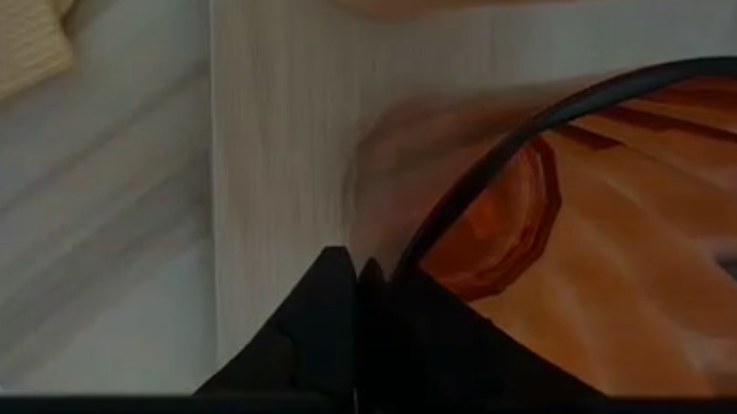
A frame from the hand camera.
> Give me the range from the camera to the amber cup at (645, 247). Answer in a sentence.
The amber cup at (645, 247) sits about 0.137 metres away.
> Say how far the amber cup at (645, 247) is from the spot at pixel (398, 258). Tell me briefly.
Looks like 0.071 metres.
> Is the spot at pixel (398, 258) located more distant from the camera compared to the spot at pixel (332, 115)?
no
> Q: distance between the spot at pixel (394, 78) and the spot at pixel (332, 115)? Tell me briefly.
Roughly 0.025 metres in a straight line.
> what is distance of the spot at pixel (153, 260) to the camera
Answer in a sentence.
The depth is 0.217 metres.
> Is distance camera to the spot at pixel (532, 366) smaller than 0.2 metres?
yes
